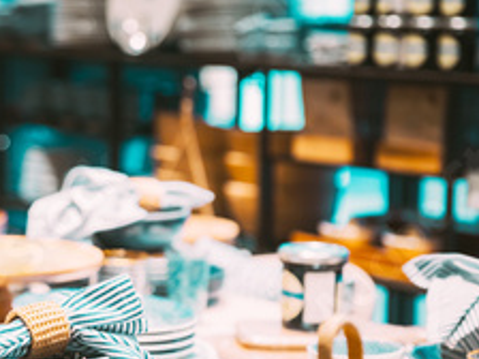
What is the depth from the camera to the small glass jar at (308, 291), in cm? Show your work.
Edge pixels: (313, 241), (313, 331)
Physical size across the view ≈ 12.6 cm
Size in pixels = 331 - 241 = 90 px
Focal length ≈ 1420 px
Depth = focal length × physical size / size in pixels = 1420 × 12.6 / 90 = 198.8 cm
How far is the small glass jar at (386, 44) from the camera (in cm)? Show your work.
Edge pixels: (388, 14), (384, 66)
Physical size across the view ≈ 15.7 cm
Size in pixels = √((388 - 384)² + (66 - 14)²) = 52 px
Depth = focal length × physical size / size in pixels = 1420 × 15.7 / 52 = 428.7 cm
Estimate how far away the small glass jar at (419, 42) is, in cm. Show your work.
Edge pixels: (418, 16), (415, 69)
Physical size across the view ≈ 15.7 cm
Size in pixels = √((418 - 415)² + (69 - 16)²) = 53 px
Depth = focal length × physical size / size in pixels = 1420 × 15.7 / 53 = 420.6 cm
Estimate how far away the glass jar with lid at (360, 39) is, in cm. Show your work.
Edge pixels: (362, 14), (357, 64)
Physical size across the view ≈ 15.5 cm
Size in pixels = √((362 - 357)² + (64 - 14)²) = 50 px
Depth = focal length × physical size / size in pixels = 1420 × 15.5 / 50 = 440.2 cm
